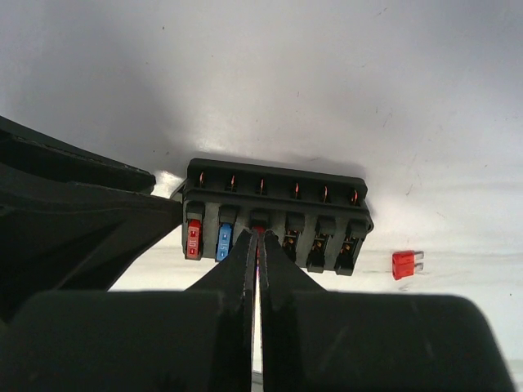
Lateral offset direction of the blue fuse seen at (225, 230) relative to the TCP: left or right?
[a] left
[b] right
[a]
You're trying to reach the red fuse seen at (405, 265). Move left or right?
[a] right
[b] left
[a]
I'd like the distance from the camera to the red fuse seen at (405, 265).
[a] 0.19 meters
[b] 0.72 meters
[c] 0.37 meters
[a]
